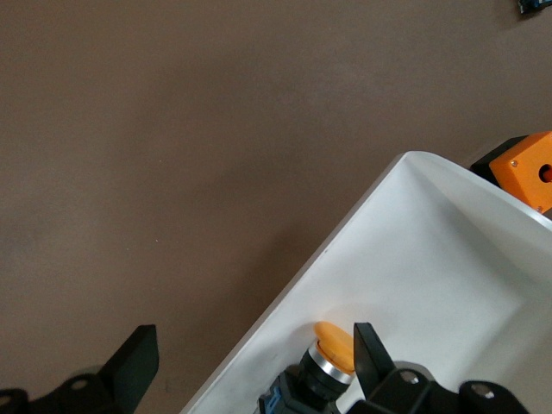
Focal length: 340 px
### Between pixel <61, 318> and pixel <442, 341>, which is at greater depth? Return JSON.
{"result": "pixel <61, 318>"}

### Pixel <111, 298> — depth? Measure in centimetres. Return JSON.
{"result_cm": 40.5}

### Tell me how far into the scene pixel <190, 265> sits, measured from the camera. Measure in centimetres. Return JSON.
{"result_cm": 41.3}

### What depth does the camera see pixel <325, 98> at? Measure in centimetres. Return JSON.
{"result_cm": 41.9}

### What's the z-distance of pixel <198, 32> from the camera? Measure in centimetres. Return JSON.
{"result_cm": 39.5}

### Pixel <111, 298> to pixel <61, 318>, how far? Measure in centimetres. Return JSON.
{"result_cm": 6.3}

